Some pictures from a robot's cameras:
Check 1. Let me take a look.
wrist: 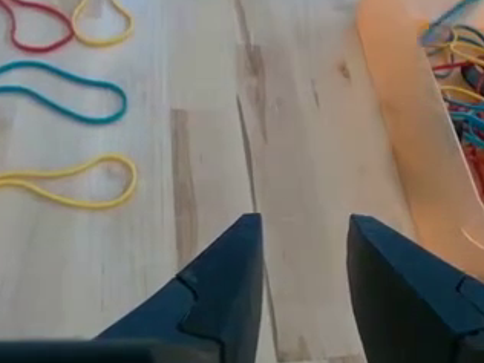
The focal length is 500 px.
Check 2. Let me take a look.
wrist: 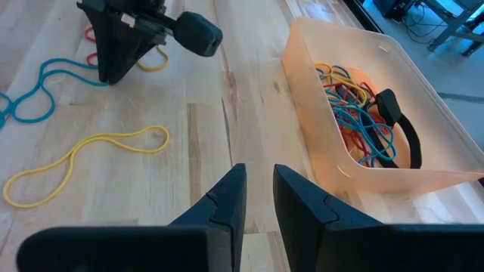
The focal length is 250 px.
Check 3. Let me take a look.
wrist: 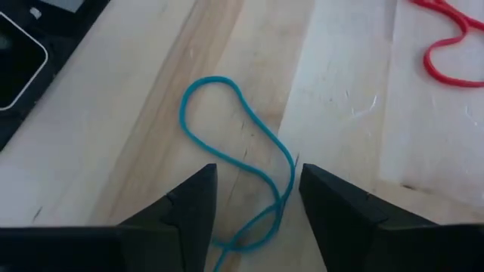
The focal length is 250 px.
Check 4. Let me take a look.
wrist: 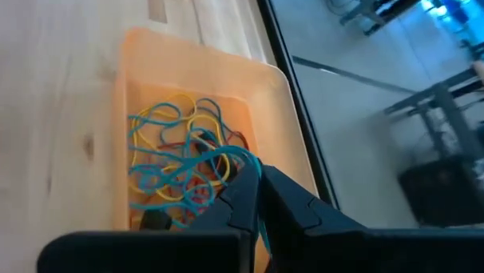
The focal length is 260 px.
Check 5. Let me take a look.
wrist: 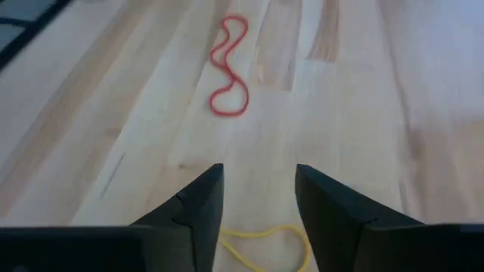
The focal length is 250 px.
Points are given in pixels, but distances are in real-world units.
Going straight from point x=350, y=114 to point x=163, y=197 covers 0.166 m.
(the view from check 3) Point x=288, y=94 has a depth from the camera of 0.117 m.
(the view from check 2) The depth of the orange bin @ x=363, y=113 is 0.321 m.
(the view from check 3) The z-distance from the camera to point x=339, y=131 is 0.108 m.
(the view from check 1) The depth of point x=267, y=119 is 0.320 m.
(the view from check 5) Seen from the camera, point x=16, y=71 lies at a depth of 0.233 m.
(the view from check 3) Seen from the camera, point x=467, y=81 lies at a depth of 0.109 m.
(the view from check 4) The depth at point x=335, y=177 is 1.859 m.
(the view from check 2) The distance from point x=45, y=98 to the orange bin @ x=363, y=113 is 0.367 m.
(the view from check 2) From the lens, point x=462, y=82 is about 2.533 m away.
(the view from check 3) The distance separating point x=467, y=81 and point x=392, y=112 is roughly 0.037 m.
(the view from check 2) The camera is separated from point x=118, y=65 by 0.270 m.
